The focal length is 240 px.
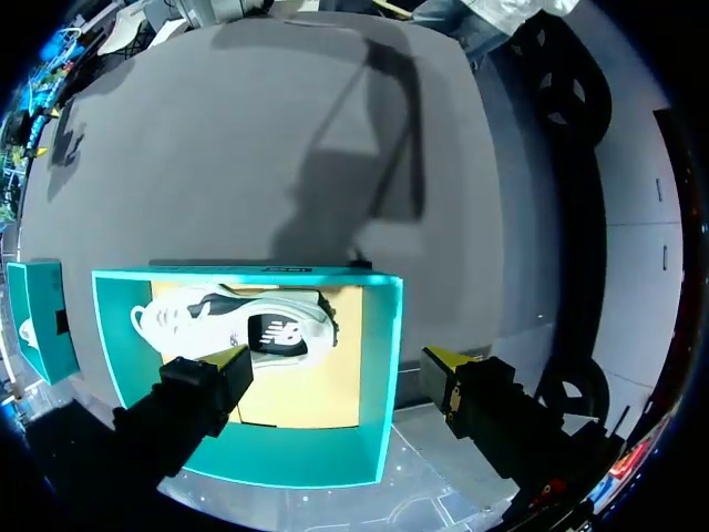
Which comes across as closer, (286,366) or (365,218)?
(286,366)

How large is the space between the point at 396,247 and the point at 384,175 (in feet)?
0.375

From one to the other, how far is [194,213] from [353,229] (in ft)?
0.833

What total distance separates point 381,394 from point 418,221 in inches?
10.14

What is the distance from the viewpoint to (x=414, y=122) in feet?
1.143

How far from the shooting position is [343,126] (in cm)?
33.2

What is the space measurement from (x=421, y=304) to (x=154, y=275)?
1.208 ft

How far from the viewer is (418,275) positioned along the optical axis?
1.179 ft

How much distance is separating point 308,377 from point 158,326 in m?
0.240

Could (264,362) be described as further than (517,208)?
No

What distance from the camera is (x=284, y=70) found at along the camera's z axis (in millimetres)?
310

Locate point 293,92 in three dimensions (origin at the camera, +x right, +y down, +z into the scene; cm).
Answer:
(-9.3, -29.7, 31.6)

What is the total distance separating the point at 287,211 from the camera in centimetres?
32.7

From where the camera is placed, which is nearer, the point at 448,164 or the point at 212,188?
the point at 212,188

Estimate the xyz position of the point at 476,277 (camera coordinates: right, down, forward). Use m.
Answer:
(0.235, 0.022, 0.377)

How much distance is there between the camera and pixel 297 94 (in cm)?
31.8

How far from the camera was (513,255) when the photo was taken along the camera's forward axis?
1248 mm

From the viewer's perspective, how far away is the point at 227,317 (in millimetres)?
227

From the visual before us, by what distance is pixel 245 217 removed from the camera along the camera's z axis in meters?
0.319

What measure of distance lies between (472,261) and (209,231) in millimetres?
438

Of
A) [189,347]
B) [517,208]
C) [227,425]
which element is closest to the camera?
[189,347]

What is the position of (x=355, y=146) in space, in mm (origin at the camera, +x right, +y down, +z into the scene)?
(13, -186, 336)

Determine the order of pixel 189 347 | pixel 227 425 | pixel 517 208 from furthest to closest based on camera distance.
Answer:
pixel 517 208 → pixel 227 425 → pixel 189 347
